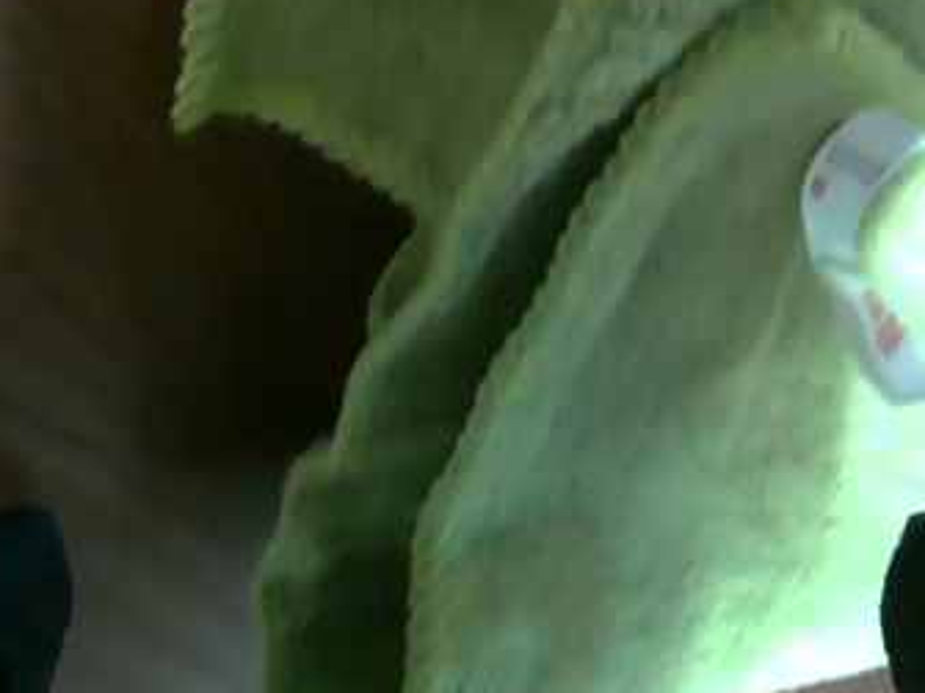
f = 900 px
<question>How far away is the cloth seen at (x=686, y=296) from the hand's fingertips? No need to be exact.</question>
<answer>I estimate 4cm.</answer>
